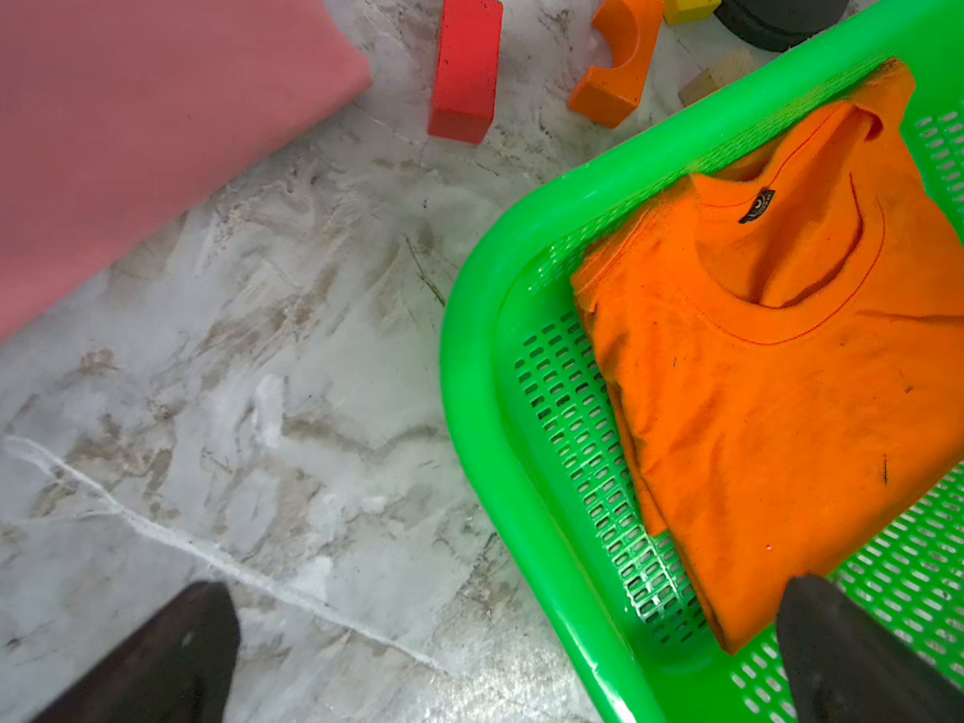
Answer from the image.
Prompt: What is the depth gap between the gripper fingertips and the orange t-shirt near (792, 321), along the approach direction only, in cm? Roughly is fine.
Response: That'd be 18 cm.

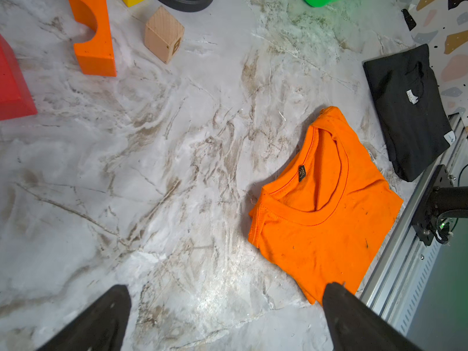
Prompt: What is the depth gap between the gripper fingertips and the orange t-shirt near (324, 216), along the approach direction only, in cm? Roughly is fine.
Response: That'd be 18 cm.

